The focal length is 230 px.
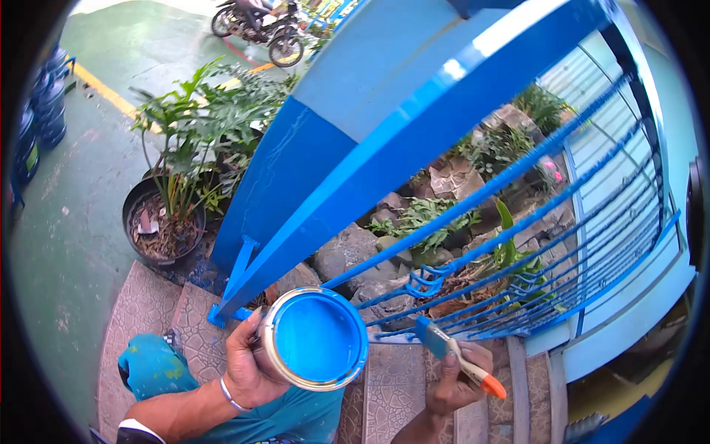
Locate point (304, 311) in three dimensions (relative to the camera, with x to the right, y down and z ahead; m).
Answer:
(-0.058, 0.105, 0.229)

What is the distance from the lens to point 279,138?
45.6 centimetres

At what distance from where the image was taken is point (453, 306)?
857 mm

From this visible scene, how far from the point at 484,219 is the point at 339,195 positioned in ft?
4.676

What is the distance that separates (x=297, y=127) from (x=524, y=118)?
1.843 meters

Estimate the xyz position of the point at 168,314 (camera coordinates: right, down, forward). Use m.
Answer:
(-0.798, 0.419, 0.636)

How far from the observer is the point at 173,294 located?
689 millimetres

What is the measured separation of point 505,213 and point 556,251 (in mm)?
774

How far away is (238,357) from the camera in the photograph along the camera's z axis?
0.207 meters

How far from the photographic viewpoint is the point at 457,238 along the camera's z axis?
1.687 metres

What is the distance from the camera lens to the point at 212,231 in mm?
956

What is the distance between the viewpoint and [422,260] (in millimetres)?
1424

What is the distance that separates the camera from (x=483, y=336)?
0.702 meters

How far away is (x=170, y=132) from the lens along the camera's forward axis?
0.360 metres

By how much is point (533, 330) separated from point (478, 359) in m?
1.129

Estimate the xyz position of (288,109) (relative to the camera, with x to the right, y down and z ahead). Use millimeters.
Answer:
(-140, -215, 413)
